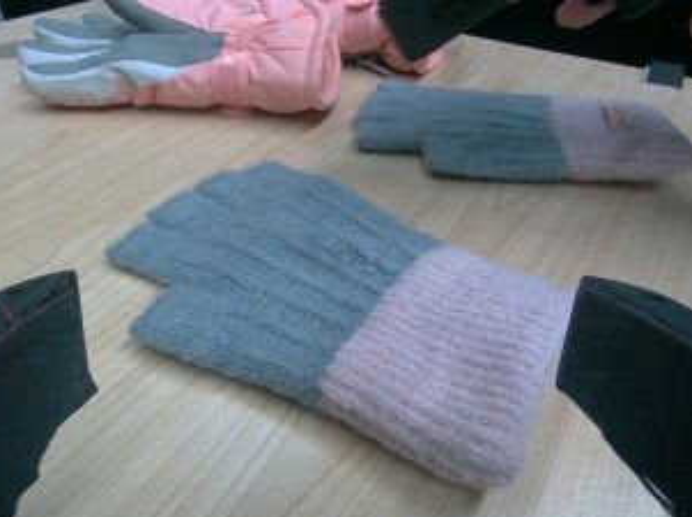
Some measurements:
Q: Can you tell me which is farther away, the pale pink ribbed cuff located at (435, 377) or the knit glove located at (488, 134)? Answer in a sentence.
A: From the camera's viewpoint, the farther of the pale pink ribbed cuff located at (435, 377) and the knit glove located at (488, 134) is the knit glove.
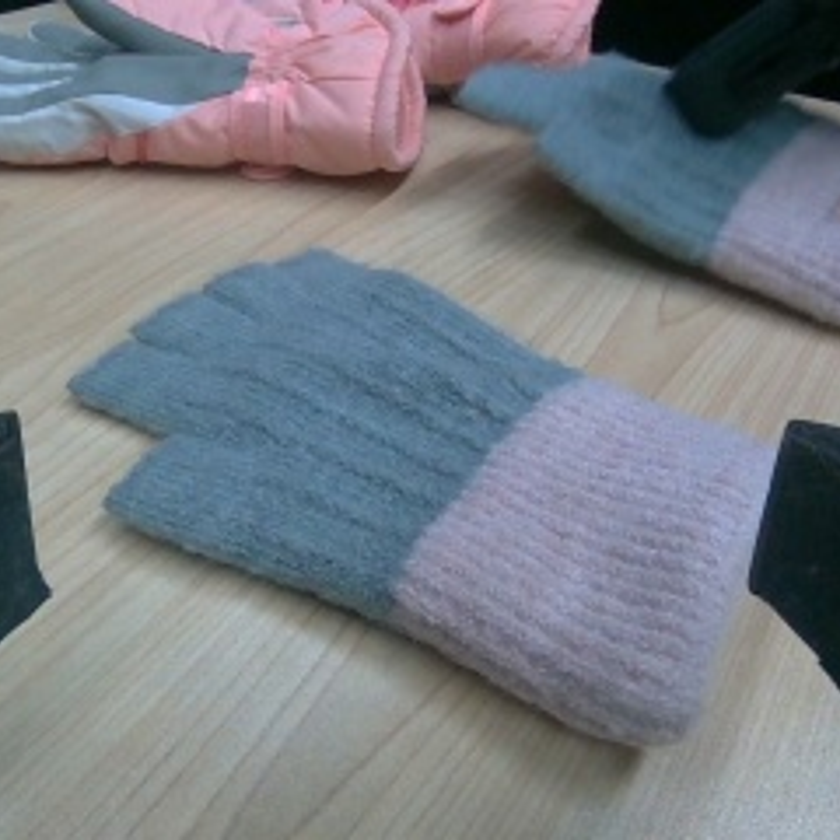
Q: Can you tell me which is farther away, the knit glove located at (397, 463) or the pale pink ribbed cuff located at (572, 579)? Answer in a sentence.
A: From the camera's viewpoint, the farther of the knit glove located at (397, 463) and the pale pink ribbed cuff located at (572, 579) is the knit glove.
